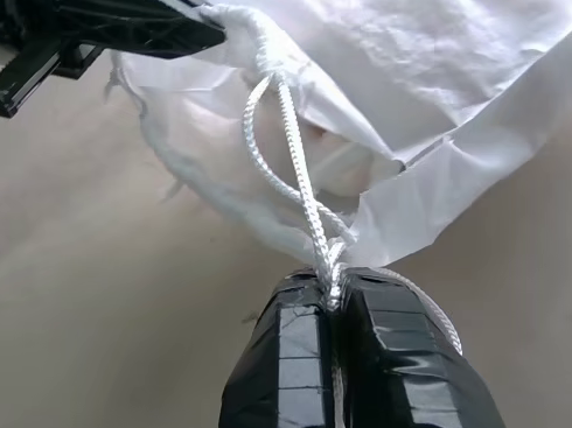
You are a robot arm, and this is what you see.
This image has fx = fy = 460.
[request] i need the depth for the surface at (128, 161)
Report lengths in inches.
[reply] 11.2 inches.
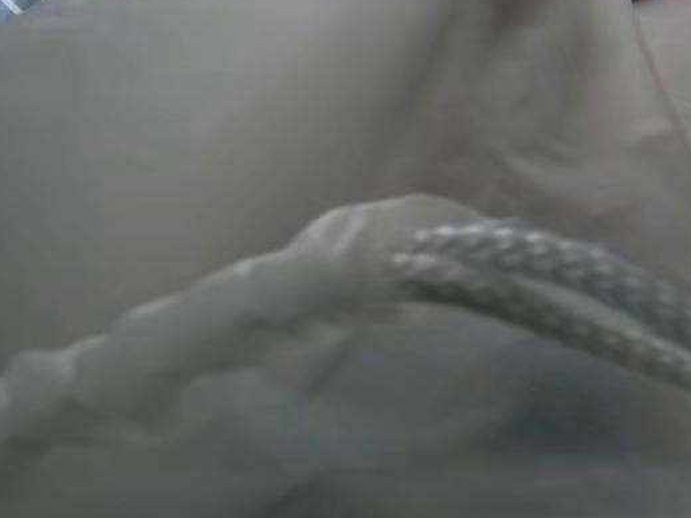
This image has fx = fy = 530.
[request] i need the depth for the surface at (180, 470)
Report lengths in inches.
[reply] 6.2 inches.
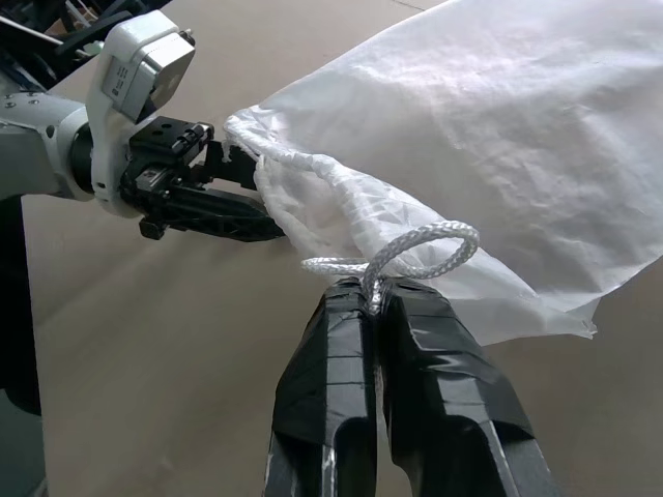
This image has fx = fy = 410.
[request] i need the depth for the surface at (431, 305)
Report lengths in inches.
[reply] 2.9 inches.
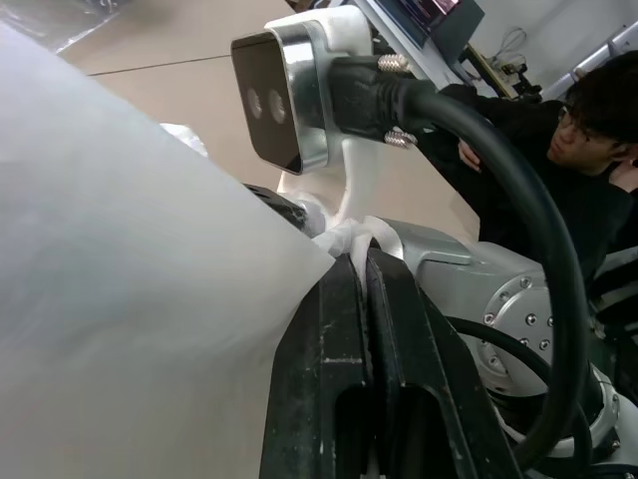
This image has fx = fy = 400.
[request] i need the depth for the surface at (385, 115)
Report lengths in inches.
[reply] 3.5 inches.
